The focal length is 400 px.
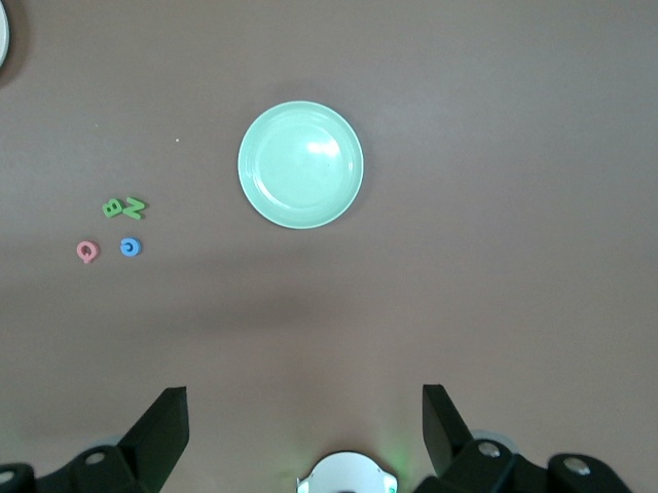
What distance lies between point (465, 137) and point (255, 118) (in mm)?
340

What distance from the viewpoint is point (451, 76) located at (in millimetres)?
624

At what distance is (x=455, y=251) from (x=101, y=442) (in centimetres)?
75.4

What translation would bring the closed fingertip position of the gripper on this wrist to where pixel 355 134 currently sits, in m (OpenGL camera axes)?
(0.048, 0.239, -0.461)

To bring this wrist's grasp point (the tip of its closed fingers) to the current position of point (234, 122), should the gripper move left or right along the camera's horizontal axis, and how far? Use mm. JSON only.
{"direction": "left", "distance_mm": 145}

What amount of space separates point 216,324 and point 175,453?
23.43 inches

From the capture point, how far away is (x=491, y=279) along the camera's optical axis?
2.243ft

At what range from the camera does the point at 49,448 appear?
76.0cm

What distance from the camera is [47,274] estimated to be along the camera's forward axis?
2.282ft

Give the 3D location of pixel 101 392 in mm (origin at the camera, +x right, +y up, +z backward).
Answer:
(-430, -271, -736)

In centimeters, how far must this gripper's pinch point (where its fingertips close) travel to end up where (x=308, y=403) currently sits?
61.3

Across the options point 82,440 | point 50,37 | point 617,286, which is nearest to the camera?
point 50,37

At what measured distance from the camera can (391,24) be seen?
24.08 inches

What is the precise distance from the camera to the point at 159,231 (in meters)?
0.68

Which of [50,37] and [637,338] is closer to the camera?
[50,37]

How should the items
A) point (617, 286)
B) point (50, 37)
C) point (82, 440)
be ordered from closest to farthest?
point (50, 37)
point (617, 286)
point (82, 440)

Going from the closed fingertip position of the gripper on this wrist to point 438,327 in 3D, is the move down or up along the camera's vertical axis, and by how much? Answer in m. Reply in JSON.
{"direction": "down", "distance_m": 0.080}

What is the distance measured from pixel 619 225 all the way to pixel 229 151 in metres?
0.66

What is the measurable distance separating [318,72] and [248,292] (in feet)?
1.25

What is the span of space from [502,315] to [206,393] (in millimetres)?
554

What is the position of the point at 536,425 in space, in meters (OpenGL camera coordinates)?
(0.381, -0.331, -0.734)

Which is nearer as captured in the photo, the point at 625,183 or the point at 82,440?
the point at 625,183

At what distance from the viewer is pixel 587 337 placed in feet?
2.30

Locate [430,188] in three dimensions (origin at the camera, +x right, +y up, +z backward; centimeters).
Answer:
(16.3, 9.9, -65.7)

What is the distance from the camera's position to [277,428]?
74.3 centimetres

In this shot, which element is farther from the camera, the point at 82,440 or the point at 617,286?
the point at 82,440

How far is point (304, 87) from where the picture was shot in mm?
631
